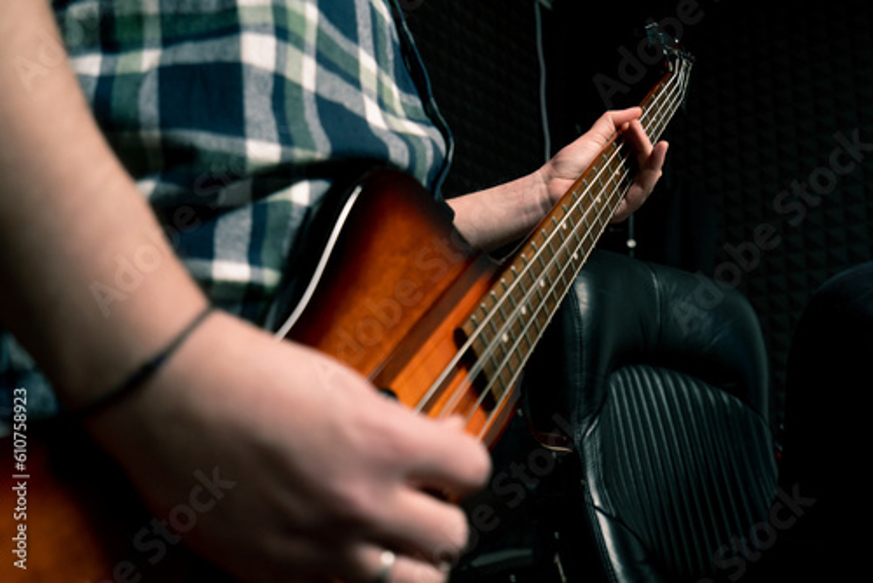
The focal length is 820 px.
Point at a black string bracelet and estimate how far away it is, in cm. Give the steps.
Location: (138, 374)
Endpoints: (79, 419), (212, 311)
Size in the image = √((212 - 79)² + (419 - 311)²) = 171 px
True size ≈ 6.3 cm
Depth = focal length · true size / size in the image = 820 · 6.3 / 171 = 30.2 cm
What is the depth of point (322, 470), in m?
0.297
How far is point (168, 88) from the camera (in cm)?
41.3
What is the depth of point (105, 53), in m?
0.420
